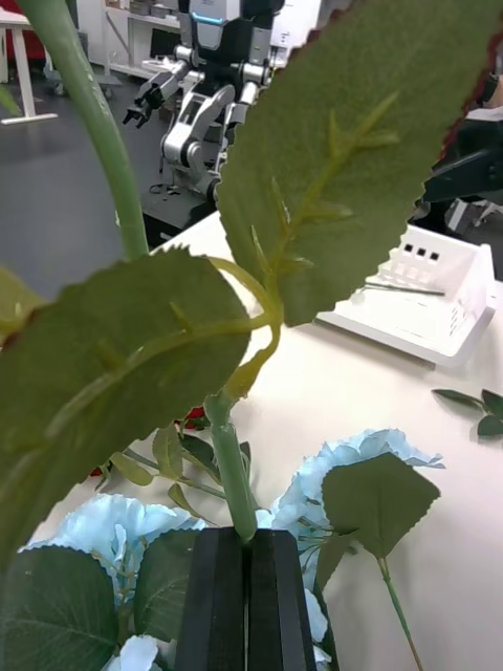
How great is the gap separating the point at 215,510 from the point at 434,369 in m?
0.40

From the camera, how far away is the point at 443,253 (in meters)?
0.77

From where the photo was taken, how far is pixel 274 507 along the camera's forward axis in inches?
14.00

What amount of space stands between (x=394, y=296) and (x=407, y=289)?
0.04 metres

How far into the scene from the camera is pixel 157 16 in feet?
12.55

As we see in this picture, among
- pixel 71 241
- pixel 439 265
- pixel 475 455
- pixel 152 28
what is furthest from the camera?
pixel 152 28

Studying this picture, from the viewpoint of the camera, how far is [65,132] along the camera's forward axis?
3.70m

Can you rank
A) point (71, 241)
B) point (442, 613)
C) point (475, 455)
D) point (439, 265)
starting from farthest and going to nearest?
1. point (71, 241)
2. point (439, 265)
3. point (475, 455)
4. point (442, 613)

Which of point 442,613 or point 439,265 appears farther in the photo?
point 439,265

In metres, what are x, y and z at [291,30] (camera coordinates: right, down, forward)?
(0.259, -1.850, 2.463)

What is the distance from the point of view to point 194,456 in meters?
0.41

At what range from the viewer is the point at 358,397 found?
55.0 cm

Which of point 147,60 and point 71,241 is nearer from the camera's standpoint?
point 71,241

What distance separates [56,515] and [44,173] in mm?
3168

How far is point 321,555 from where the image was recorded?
0.988ft

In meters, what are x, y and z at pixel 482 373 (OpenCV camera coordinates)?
(0.361, 0.059, 0.631)

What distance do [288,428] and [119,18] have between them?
480.4cm

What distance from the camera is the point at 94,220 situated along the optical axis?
2.50 m

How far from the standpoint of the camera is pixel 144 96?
75.15 inches

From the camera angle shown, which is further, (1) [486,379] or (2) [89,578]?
(1) [486,379]

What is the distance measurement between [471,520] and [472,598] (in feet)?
0.27

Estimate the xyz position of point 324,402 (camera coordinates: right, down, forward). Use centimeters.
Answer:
(9.8, 8.6, 53.6)

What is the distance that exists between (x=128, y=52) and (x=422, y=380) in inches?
185.86
